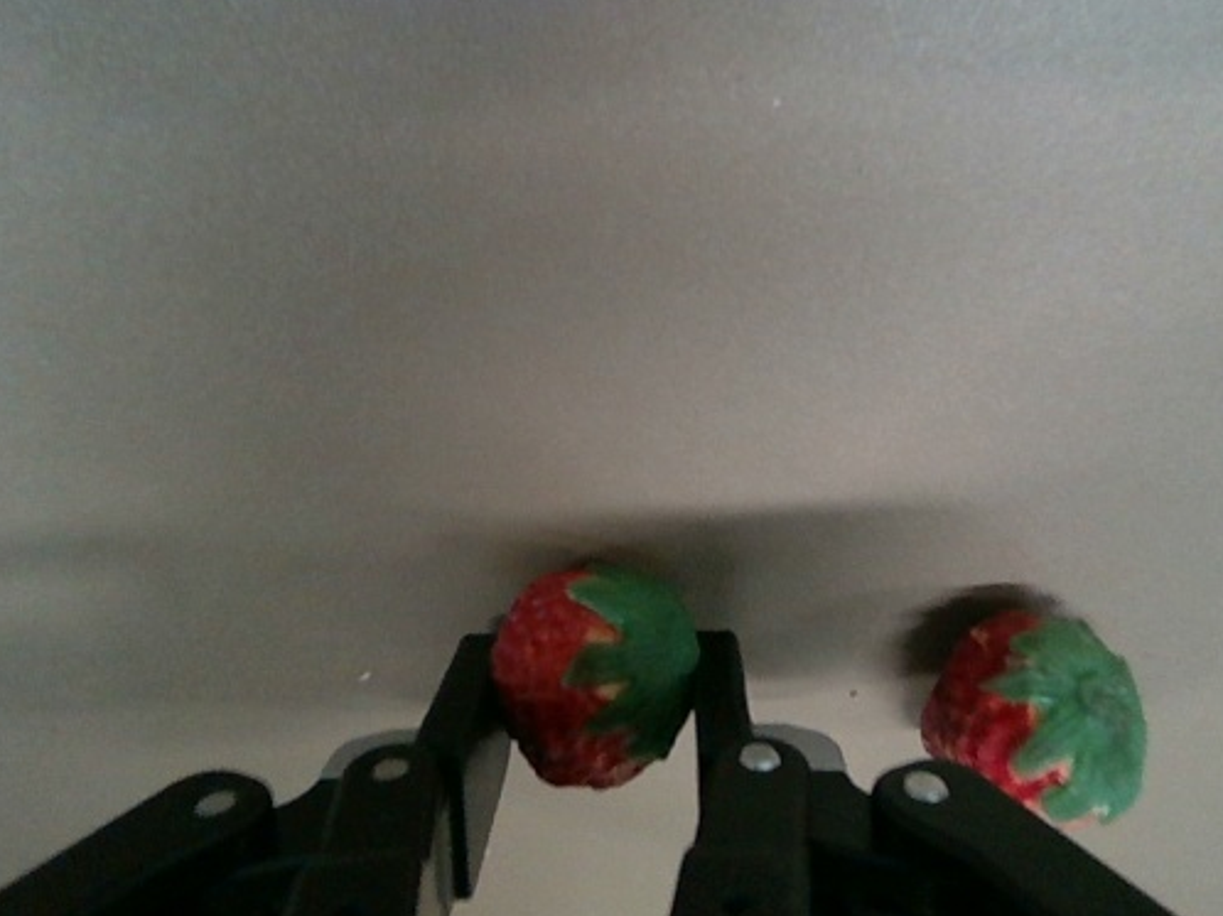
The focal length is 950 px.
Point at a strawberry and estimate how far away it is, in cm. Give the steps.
Position in the image: (590, 674)
Edge pixels: (596, 566), (596, 789)
Apparent span = 789 - 566 = 223 px
Actual span ≈ 3.2 cm
Distance from the camera = focal length * actual span / apparent span = 950 * 3.2 / 223 = 13.6 cm
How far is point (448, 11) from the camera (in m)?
0.12
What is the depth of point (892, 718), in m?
0.17
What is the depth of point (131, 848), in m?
0.10
